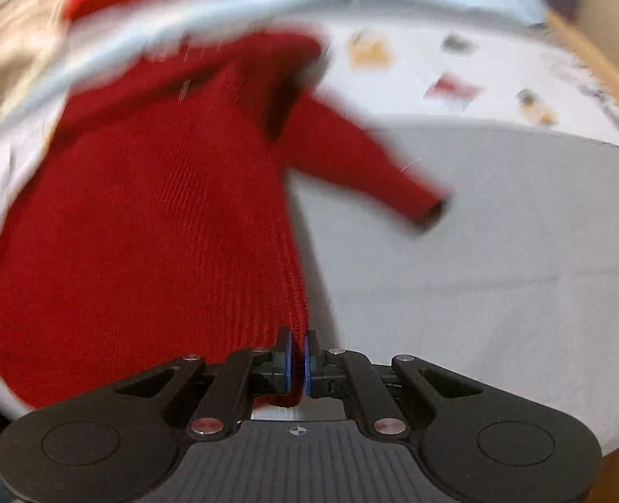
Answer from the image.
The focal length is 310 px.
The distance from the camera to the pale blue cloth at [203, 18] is 541 mm.
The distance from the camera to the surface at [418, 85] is 353 mm.
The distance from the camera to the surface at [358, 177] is 274 mm.
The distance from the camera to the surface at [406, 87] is 352 mm.
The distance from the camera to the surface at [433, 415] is 60 mm.
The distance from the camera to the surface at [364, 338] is 224 mm.
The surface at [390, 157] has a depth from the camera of 277 mm.
